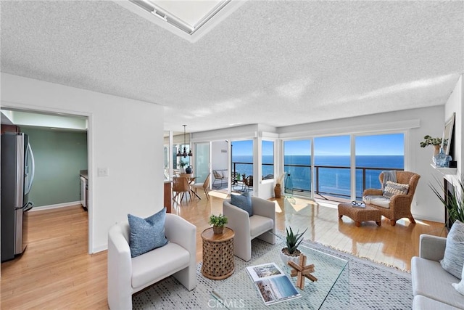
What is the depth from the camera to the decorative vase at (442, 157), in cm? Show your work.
Edges: (441, 147), (441, 167)
True size parallel to the image plane ≈ 27.4 cm
Apparent size = 167 - 147 = 20 px
Focal length ≈ 190 px
Distance = focal length × true size / apparent size = 190 × 27.4 / 20 = 260.3 cm
